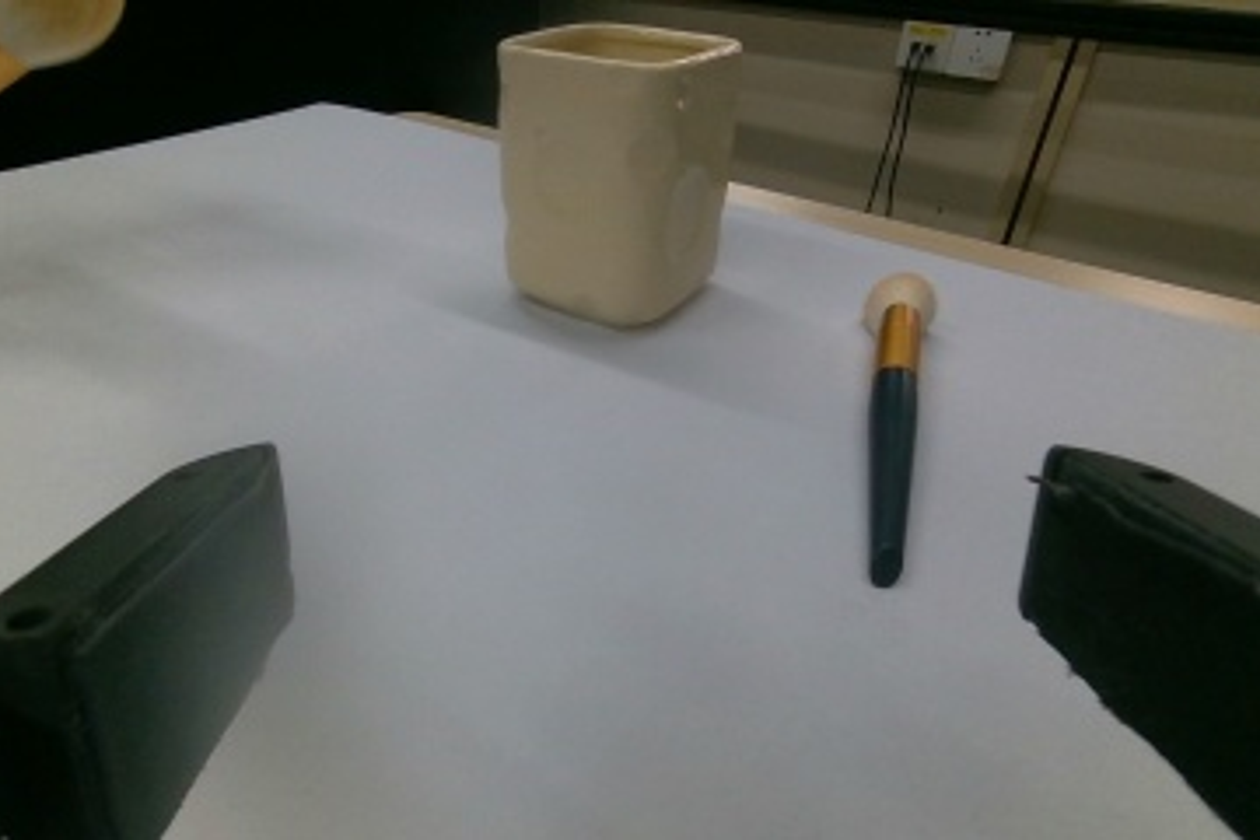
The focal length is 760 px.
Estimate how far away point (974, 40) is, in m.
1.25
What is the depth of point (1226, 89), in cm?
112.8
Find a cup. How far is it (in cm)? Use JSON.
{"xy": [617, 166], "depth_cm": 28.5}
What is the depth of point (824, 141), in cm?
147.5
